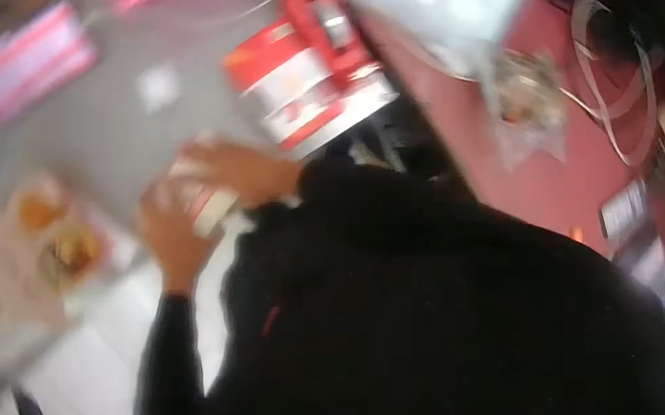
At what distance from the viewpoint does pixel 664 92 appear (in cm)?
77.3

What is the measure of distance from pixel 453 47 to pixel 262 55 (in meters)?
0.320

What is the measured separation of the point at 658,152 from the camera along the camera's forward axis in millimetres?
796

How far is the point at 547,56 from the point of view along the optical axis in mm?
646

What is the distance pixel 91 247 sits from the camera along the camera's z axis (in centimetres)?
63.0

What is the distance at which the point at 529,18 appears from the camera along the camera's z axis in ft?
2.174

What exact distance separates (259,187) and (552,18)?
2.128 ft

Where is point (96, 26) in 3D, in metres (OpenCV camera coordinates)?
(-0.392, -0.287, 0.562)

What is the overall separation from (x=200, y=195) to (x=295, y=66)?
0.245 meters

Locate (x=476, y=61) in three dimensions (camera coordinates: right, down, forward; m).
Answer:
(0.242, -0.242, 0.643)

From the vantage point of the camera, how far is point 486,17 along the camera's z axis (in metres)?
0.628

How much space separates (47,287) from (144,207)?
0.248m

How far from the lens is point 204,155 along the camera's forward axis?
0.606m

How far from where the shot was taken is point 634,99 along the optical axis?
29.94 inches

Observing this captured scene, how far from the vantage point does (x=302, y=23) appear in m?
0.600

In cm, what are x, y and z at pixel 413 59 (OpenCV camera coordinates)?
(13.7, -24.8, 66.8)
